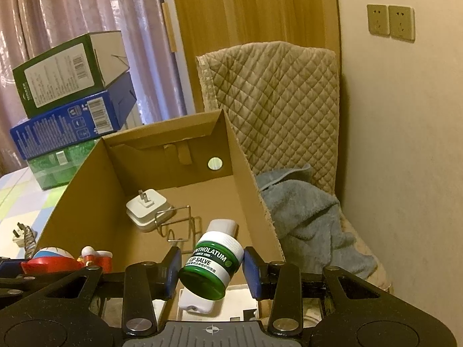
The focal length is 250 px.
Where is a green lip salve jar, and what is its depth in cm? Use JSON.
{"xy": [210, 267], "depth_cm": 12.1}
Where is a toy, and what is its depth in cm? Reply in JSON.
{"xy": [52, 260], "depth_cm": 13.3}
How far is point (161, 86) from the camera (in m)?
1.427
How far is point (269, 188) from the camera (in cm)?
67.1
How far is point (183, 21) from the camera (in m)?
0.544
